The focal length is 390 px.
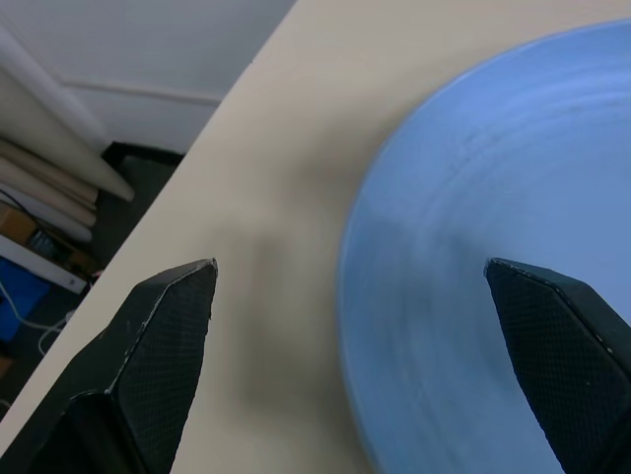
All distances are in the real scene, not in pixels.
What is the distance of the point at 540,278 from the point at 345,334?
0.056m

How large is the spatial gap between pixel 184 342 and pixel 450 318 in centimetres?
7.9

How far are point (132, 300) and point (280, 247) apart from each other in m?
0.079

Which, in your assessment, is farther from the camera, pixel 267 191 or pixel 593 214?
pixel 267 191

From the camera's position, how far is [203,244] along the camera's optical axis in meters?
0.156

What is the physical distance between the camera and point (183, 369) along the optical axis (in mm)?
78

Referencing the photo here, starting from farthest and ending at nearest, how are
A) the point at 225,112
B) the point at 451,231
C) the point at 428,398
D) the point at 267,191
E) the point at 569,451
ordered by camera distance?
the point at 225,112
the point at 267,191
the point at 451,231
the point at 428,398
the point at 569,451

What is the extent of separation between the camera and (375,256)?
0.127 m

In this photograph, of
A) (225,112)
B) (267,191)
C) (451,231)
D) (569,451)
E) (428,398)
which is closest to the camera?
(569,451)

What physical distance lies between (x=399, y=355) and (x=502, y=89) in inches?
4.18

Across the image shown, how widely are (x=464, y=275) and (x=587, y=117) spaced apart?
80 millimetres

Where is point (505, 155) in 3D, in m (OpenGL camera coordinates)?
(0.070, 0.031, -0.141)

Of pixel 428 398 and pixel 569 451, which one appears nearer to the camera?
pixel 569 451

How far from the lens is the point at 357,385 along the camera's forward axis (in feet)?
0.357

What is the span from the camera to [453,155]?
5.56 inches

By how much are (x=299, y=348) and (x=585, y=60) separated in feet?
0.494

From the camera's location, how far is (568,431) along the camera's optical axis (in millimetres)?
69

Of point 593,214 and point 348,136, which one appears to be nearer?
point 593,214

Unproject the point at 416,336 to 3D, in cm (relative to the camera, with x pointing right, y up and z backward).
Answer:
(3.1, -2.9, -11.7)

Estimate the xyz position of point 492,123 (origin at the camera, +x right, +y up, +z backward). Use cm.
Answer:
(6.7, 4.4, -14.4)

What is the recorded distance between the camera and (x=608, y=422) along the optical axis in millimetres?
60

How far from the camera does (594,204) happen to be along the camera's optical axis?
0.415ft

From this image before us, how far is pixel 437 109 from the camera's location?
142mm
